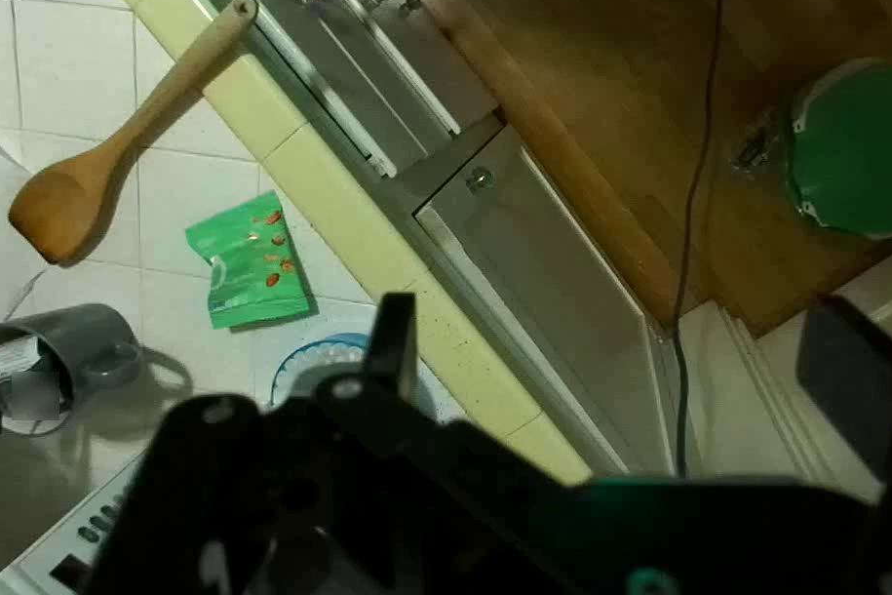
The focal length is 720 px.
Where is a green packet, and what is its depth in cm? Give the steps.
Pixel: (243, 242)
Edges: (230, 209), (262, 320)
Size in the image = sqrt((262 - 230)^2 + (320 - 209)^2) = 116 px
Actual size: about 9.7 cm
Distance = focal length * actual size / size in the image = 720 * 9.7 / 116 = 60.2 cm
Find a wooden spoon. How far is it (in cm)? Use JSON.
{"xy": [64, 198], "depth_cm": 60.9}
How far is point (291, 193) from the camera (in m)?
0.58
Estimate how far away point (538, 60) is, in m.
1.38
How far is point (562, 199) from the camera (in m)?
1.44
